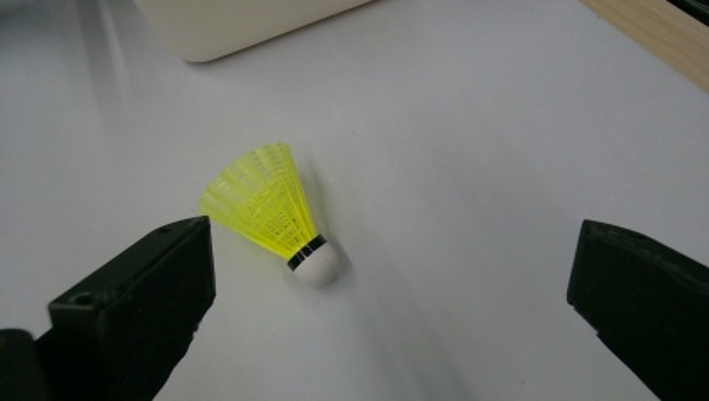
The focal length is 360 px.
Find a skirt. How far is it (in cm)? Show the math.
Position in the image: (260, 204)
Edge pixels: (231, 165), (308, 242)
Apparent size = √((308 - 231)² + (242 - 165)²) = 109 px
Physical size ≈ 5.9 cm
Distance = focal length · physical size / apparent size = 360 · 5.9 / 109 = 19.5 cm
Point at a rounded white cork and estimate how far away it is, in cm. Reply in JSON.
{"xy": [316, 261], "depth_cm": 20.3}
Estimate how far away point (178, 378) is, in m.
0.20
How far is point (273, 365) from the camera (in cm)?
20.0
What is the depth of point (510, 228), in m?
0.23
